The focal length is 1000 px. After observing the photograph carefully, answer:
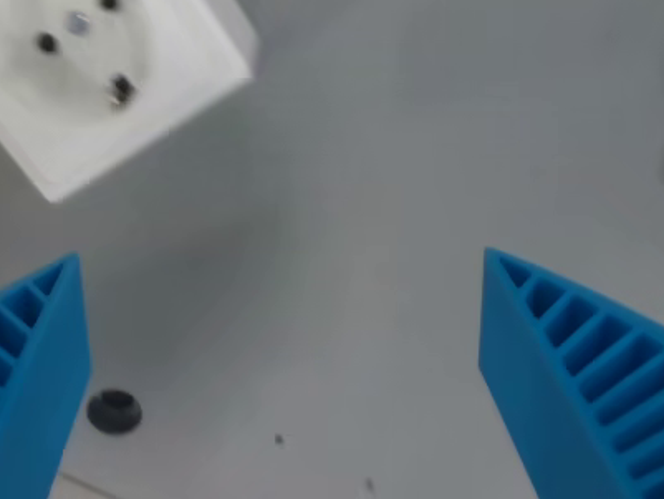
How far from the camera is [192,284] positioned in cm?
30.7

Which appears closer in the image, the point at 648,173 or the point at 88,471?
the point at 648,173

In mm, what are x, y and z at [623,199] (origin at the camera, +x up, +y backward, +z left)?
(15, -304, -86)

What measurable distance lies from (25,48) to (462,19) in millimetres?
117

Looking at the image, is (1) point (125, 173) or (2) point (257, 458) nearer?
(1) point (125, 173)

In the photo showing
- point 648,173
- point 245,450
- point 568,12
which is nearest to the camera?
point 568,12

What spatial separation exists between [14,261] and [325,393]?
0.107 metres

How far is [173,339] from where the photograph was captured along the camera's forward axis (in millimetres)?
314

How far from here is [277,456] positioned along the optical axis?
33.5 cm

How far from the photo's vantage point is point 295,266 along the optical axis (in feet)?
1.005

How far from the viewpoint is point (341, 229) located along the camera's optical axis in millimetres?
302

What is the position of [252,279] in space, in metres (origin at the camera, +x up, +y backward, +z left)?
(-0.009, -0.307, 0.025)

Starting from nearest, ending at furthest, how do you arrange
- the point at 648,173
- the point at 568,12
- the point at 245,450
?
the point at 568,12, the point at 648,173, the point at 245,450

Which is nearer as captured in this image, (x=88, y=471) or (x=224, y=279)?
(x=224, y=279)

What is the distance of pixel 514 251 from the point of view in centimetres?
30.8

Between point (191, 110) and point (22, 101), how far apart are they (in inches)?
1.55

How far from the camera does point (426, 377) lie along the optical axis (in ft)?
1.066

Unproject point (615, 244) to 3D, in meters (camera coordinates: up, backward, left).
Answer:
(0.001, -0.310, -0.086)

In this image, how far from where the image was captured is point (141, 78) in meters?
0.233

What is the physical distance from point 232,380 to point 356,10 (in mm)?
123

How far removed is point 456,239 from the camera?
0.306 meters

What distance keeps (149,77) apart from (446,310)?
0.426 ft

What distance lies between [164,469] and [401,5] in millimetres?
170
